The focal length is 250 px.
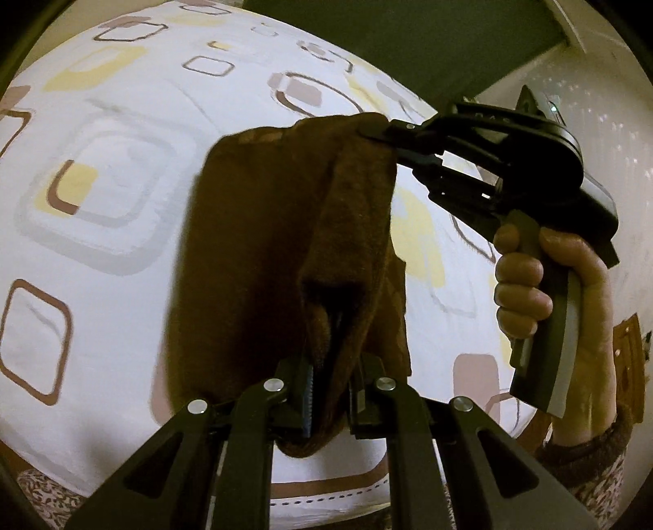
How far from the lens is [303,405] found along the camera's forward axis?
7.3cm

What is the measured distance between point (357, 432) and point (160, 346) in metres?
0.19

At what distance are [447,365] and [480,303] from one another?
0.22 metres

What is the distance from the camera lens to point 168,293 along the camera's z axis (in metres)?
0.19

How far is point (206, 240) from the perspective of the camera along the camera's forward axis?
0.700 feet

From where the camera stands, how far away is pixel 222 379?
0.17m

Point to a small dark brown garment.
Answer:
(282, 244)

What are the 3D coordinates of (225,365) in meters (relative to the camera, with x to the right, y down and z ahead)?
(-0.083, 0.074, 0.180)

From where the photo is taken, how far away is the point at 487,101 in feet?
6.49

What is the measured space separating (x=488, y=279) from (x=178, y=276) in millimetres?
665

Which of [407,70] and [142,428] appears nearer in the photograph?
[142,428]

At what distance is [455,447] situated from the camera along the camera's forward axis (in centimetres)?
5.2

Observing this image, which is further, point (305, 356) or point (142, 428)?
point (142, 428)

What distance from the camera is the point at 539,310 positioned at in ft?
0.29

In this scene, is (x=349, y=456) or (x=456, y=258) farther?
(x=456, y=258)

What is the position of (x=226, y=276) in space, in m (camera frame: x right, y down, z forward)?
(-0.087, 0.002, 0.203)

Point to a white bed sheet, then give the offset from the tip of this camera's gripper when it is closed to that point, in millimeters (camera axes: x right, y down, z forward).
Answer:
[122,203], offset (-220, -109, 62)

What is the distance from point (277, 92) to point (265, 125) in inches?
5.77

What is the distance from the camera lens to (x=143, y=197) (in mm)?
208
